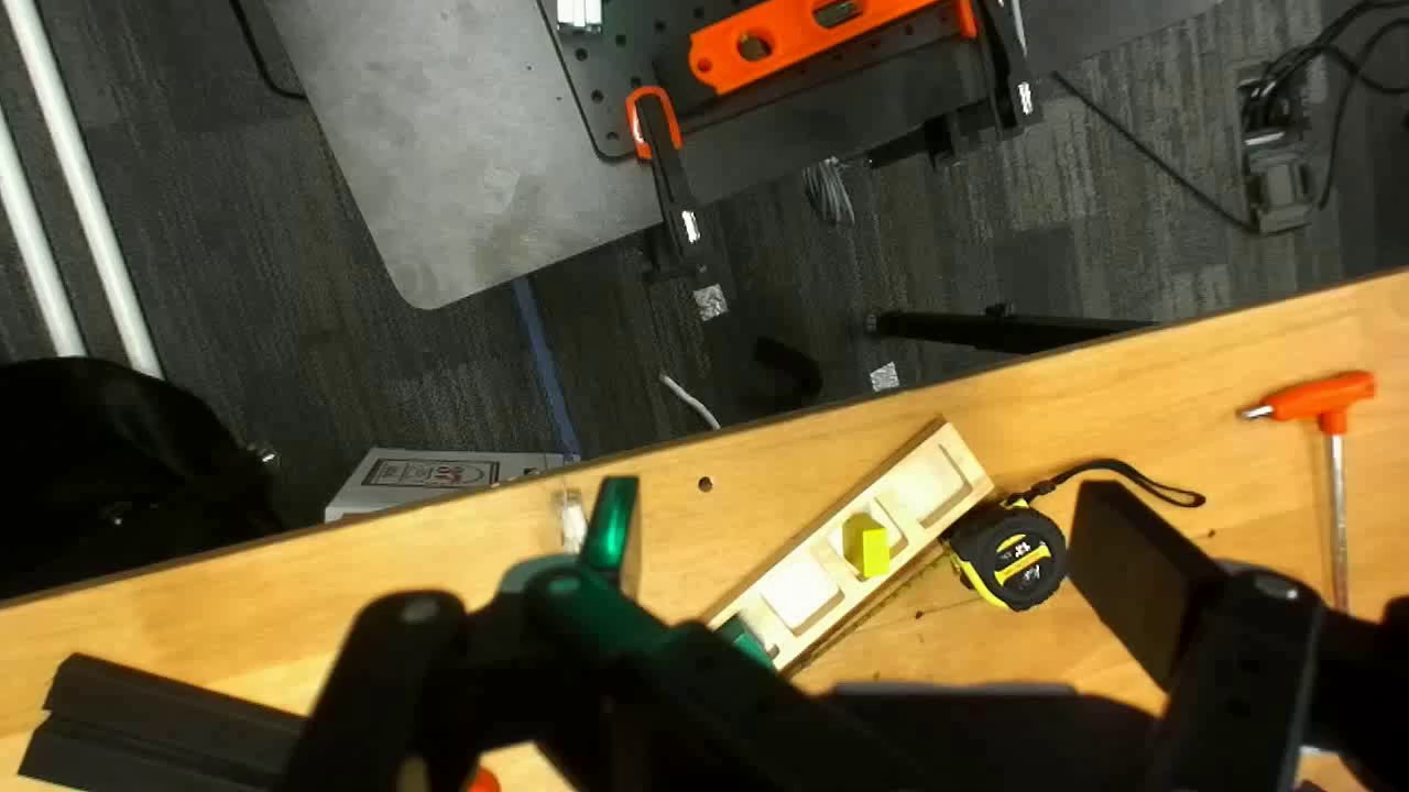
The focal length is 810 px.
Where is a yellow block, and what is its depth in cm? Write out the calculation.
Location: (867, 548)
Opposite edges: (857, 514), (875, 577)
Size in pixels = √((875 - 857)² + (577 - 514)²) = 66 px
True size ≈ 3.8 cm
Distance from the camera = focal length · true size / size in pixels = 810 · 3.8 / 66 = 46.6 cm
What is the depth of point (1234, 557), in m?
0.55
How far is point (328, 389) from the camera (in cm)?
123.6
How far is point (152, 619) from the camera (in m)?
0.43
